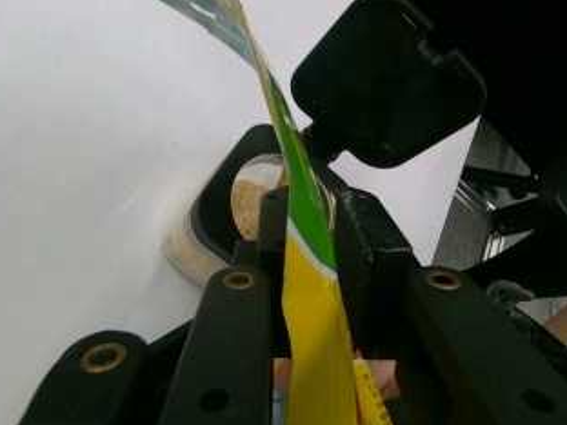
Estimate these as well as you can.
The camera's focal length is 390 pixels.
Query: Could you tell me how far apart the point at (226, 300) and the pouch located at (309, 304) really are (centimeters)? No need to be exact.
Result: 2 centimeters
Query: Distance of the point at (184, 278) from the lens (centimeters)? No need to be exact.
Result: 24 centimeters
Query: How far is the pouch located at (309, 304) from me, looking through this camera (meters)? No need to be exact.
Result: 0.08 meters
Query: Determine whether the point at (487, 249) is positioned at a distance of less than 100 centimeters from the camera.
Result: No
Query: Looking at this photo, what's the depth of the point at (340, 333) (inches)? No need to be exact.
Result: 3 inches
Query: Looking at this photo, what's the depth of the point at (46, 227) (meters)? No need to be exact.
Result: 0.21 meters
